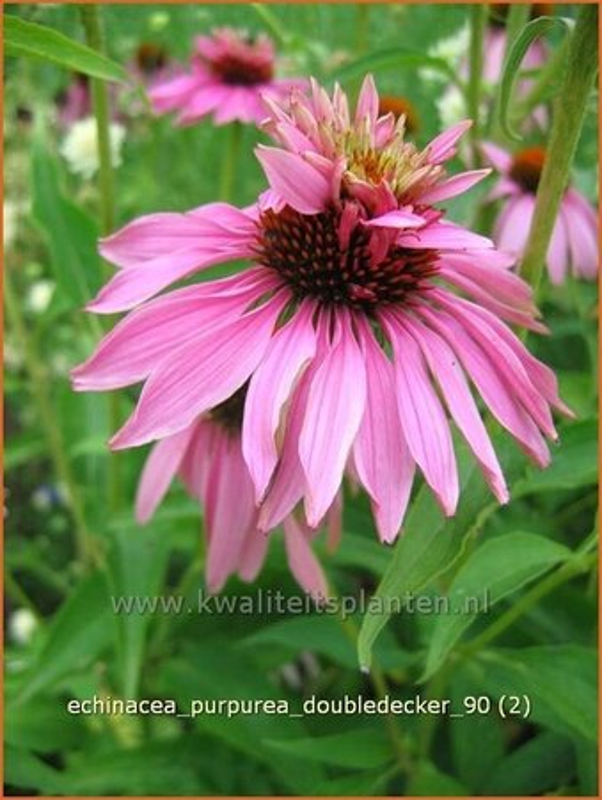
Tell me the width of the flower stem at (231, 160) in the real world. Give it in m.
0.004 m
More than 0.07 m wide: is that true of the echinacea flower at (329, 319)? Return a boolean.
true
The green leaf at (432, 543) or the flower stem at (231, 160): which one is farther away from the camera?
the flower stem
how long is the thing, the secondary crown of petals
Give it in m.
0.050 m
